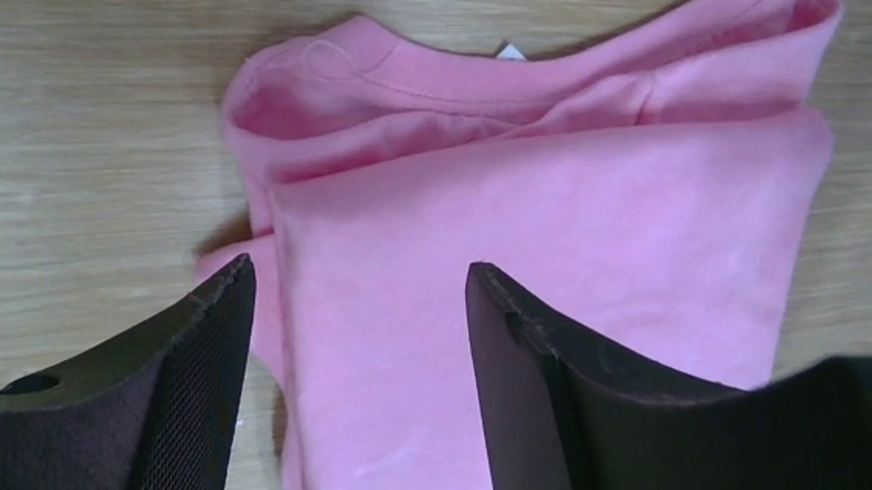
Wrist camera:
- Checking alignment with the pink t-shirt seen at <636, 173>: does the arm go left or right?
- Pretty sure it's right.
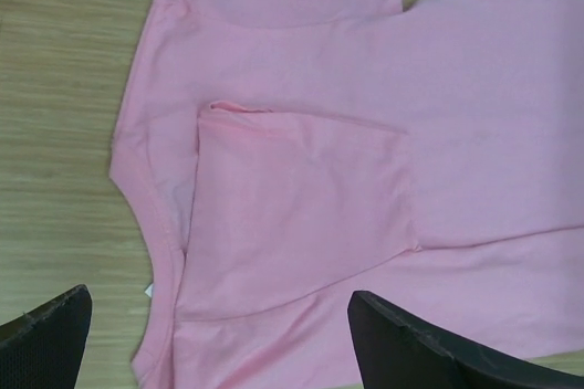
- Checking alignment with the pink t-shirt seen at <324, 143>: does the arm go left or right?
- Pretty sure it's right.
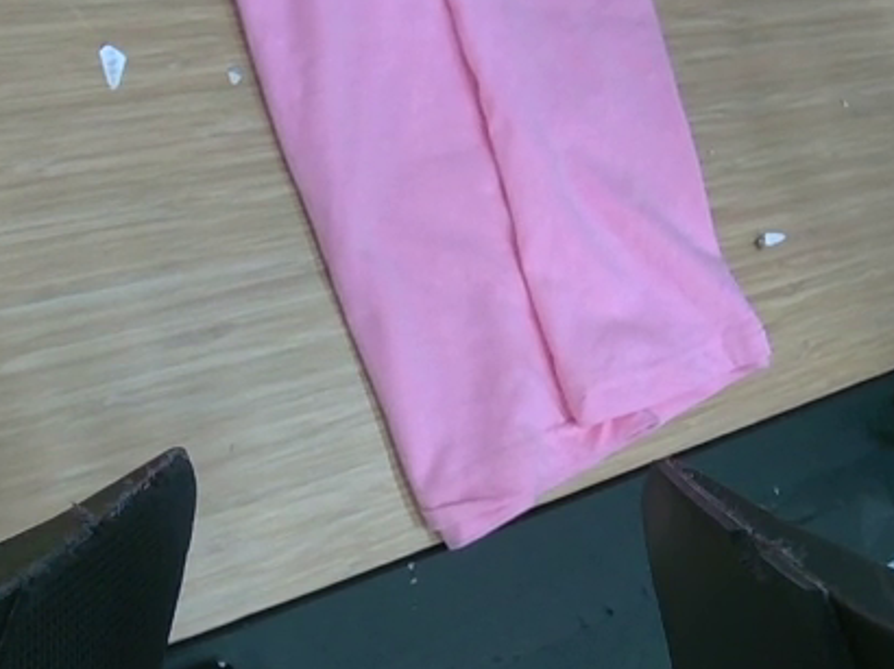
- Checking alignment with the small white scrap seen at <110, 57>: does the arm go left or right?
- Pretty sure it's left.
